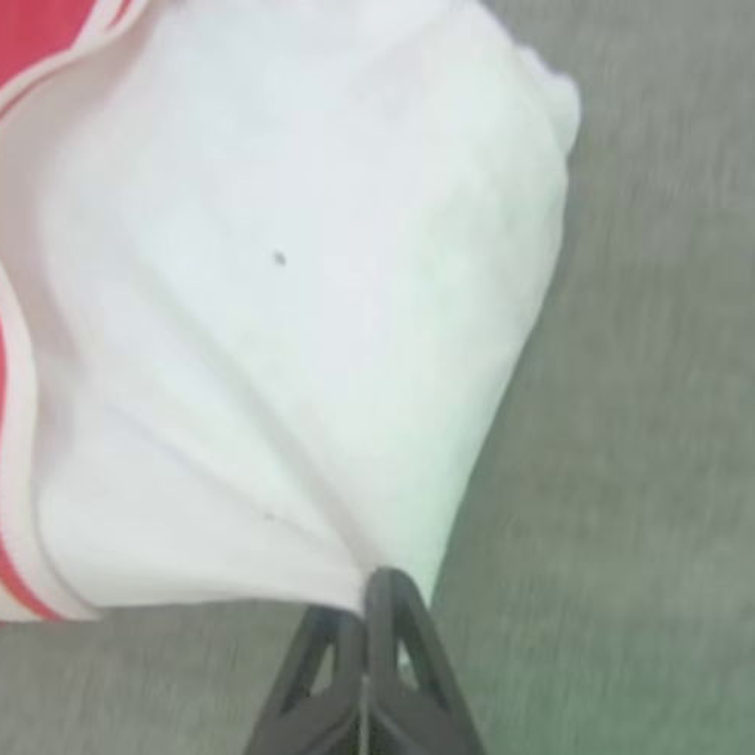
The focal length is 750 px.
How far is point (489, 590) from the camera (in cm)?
14.1
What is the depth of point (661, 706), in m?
0.131
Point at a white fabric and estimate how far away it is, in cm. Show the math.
Position in the image: (269, 187)
Edge pixels: (28, 323), (559, 223)
Size in the image = √((559 − 28)² + (323 − 223)²) = 540 px
Actual size ≈ 10.4 cm
Depth = focal length × actual size ÷ size in the image = 750 × 10.4 ÷ 540 = 14.4 cm
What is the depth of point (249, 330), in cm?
13.8
